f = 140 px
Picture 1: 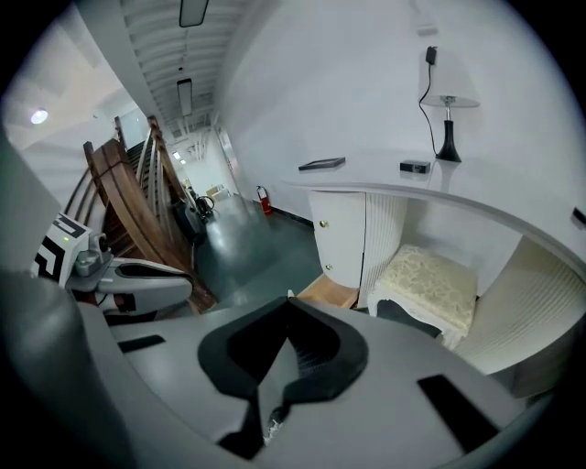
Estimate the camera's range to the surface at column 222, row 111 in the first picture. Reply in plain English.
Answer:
Looks like 216.4 cm.
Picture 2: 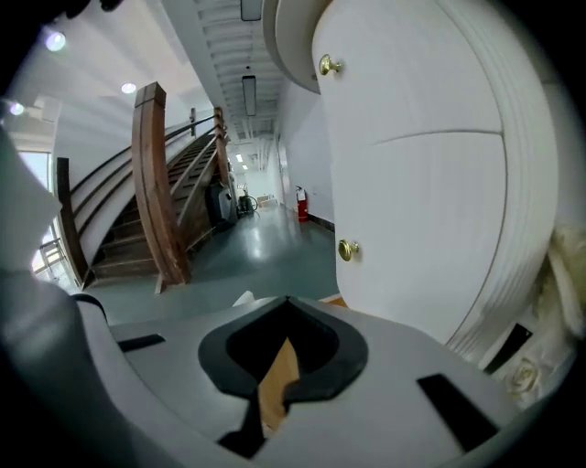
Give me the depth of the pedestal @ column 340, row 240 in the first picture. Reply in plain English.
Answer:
That's 47.8 cm.
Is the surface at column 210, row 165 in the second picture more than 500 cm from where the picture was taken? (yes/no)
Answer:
no
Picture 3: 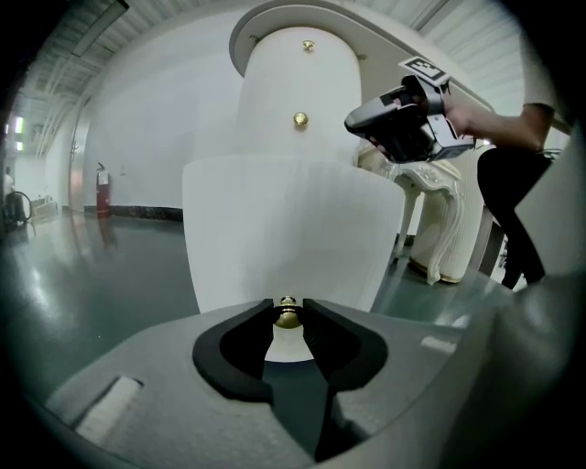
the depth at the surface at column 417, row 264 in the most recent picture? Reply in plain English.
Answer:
Roughly 49.0 cm from the viewpoint.
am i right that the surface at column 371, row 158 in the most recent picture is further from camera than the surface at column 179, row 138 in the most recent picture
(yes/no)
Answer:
no
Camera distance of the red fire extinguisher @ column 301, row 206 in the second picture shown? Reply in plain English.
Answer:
Its depth is about 207.9 cm.
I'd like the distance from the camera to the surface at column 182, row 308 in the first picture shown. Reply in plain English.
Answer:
About 101.4 cm.
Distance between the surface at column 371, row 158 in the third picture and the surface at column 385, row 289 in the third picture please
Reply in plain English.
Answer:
Roughly 39.6 cm in a straight line.
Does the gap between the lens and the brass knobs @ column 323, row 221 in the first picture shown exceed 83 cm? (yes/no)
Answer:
no
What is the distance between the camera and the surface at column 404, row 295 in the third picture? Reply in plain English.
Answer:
Its depth is about 33.9 cm.
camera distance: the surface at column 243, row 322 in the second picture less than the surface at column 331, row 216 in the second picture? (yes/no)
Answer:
yes
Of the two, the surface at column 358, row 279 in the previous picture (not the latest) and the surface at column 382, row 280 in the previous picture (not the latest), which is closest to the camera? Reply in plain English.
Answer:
The surface at column 382, row 280 in the previous picture (not the latest).
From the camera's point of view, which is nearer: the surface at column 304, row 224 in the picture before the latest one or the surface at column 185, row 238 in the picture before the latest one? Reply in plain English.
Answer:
The surface at column 185, row 238 in the picture before the latest one sits closer.
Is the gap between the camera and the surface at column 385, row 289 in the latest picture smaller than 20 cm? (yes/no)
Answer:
no
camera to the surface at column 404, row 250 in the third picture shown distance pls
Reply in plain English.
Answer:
Close to 72.8 cm.
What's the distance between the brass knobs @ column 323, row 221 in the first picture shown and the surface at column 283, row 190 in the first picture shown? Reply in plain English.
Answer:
About 140.1 cm apart.
